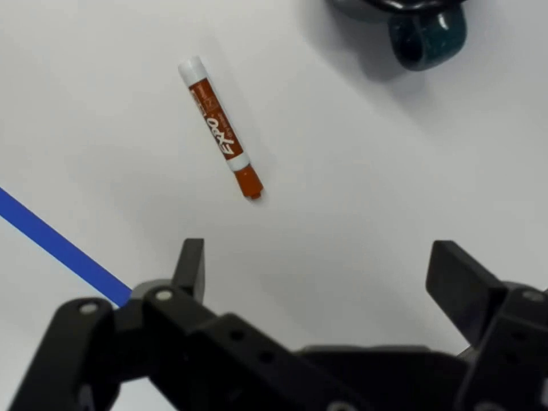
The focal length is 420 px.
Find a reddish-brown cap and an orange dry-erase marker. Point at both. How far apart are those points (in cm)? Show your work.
Reddish-brown cap: pixel (252, 187), depth: about 34.8 cm
Orange dry-erase marker: pixel (193, 72), depth: about 32.7 cm
Gap across the image: about 10.0 cm
Depth gap = 34.8 - 32.7 = 2.1 cm
Total distance = sqrt(gap across the image^2 + depth gap^2) = sqrt(10.0^2 + 2.1^2) = 10.2 cm
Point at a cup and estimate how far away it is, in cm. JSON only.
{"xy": [427, 21], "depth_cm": 23.5}
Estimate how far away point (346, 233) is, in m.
0.365
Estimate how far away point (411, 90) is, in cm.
32.2
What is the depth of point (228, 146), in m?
0.340
